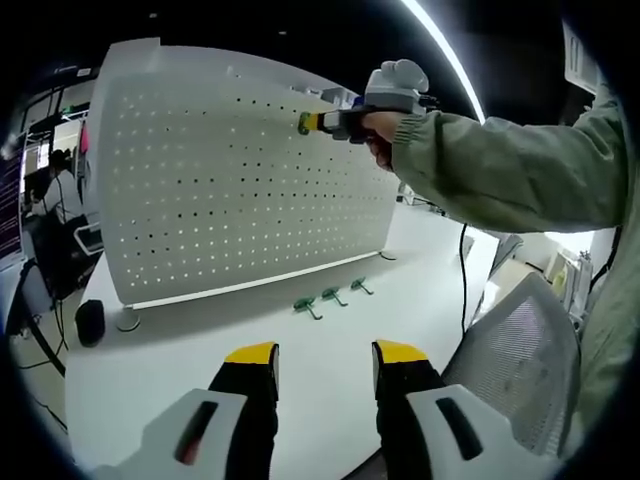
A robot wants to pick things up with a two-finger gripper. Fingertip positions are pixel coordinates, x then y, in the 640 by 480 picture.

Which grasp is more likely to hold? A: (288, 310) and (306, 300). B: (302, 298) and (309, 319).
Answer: B

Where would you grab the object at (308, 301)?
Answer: [[302, 316], [308, 296]]

